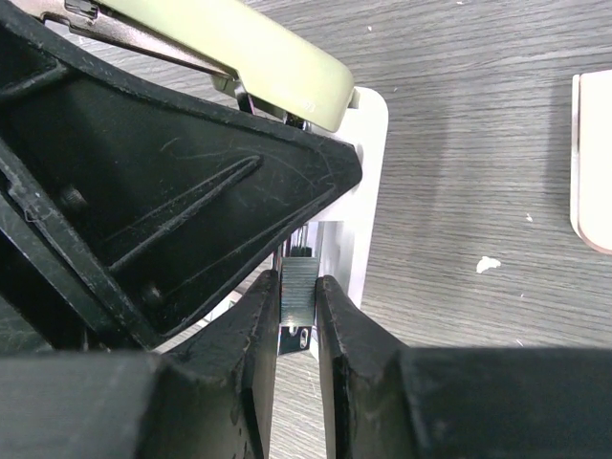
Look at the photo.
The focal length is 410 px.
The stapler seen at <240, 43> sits 10.6 centimeters from the camera.
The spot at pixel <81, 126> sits 9.3 centimeters from the camera.
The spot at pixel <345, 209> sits 14.0 centimeters from the camera.
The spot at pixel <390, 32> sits 20.6 centimeters from the camera.
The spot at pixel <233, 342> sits 8.3 centimeters from the camera.
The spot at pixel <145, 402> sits 3.4 centimeters from the camera.
